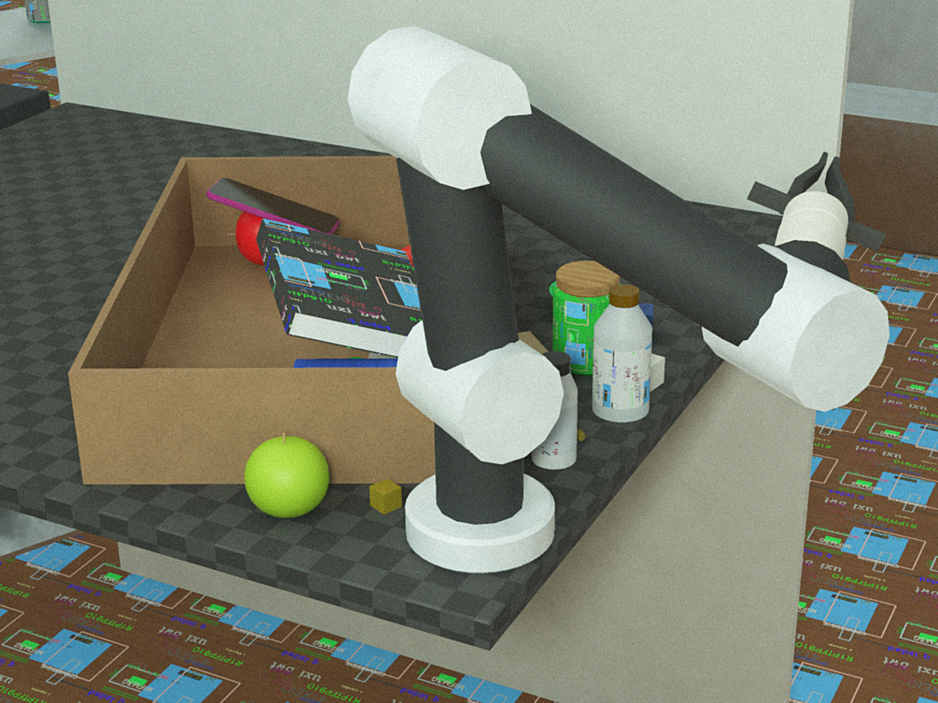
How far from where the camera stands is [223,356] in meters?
1.80

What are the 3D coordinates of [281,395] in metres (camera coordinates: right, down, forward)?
(-0.175, 0.041, 1.516)

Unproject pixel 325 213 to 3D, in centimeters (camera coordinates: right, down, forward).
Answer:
(-17.7, -17.1, 201.0)

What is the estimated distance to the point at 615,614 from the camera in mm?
2571

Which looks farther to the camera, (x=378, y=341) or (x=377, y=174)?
(x=377, y=174)

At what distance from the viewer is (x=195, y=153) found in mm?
2424

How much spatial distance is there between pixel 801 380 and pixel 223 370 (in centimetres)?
54.6

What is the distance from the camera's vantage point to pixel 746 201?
218.2 centimetres

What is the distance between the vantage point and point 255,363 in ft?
5.85

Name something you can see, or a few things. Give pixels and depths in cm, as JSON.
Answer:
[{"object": "cube", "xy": [385, 496], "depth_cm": 149.9}, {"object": "jar", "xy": [580, 310], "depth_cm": 171.2}]

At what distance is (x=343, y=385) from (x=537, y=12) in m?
0.88

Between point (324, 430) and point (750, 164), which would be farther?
point (750, 164)

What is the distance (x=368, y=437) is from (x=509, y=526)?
0.614 feet

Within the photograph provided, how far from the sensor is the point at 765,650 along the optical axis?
2.47 m

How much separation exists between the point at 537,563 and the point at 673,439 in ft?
3.25

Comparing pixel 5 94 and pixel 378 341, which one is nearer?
pixel 378 341

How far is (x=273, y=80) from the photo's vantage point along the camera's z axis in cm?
245.6

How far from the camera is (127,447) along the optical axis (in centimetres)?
154.3
